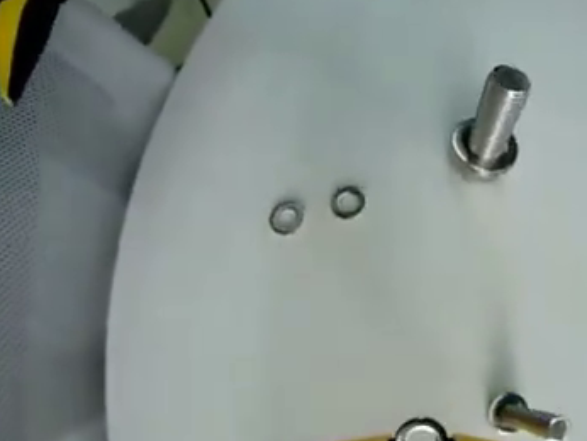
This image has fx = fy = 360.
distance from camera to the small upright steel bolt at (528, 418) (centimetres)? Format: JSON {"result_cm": 9.2}
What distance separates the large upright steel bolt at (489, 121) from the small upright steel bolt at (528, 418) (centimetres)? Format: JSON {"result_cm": 12.7}
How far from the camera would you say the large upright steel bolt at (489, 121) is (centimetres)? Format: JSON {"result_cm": 14.0}
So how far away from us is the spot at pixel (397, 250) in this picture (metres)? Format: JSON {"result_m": 0.170}
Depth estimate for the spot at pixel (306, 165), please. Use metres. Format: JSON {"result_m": 0.206}
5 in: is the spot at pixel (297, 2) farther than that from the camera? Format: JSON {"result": true}
